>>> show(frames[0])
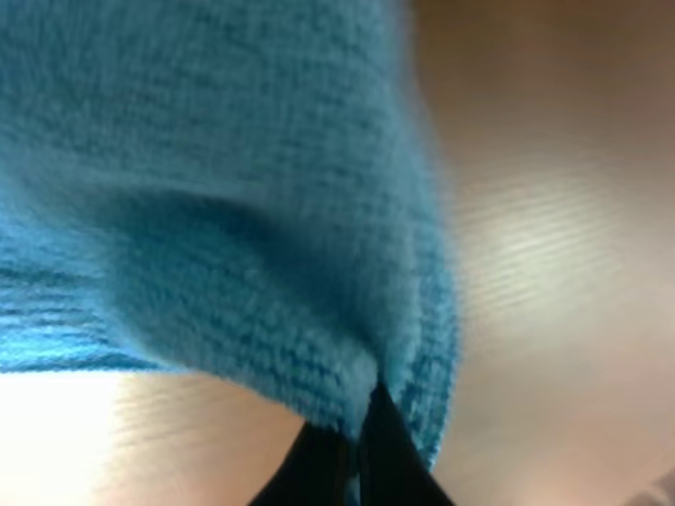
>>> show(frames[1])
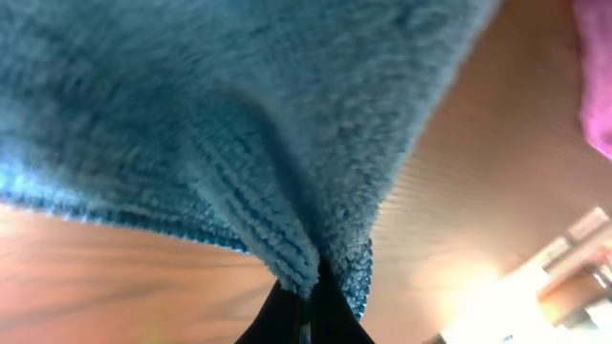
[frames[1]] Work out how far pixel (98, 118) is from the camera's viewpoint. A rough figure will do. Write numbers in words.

nine centimetres

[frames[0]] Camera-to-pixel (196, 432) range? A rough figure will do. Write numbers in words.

fifteen centimetres

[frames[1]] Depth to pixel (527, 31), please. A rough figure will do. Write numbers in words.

fourteen centimetres

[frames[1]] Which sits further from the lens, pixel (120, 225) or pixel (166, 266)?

pixel (166, 266)

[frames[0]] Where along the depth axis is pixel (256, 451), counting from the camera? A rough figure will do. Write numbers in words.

seventeen centimetres

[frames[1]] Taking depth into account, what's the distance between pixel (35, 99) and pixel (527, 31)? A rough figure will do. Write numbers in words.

eighteen centimetres

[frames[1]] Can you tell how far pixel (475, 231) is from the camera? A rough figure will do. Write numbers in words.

twenty-nine centimetres

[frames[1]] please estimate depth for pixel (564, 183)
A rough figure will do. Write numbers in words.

thirty-one centimetres

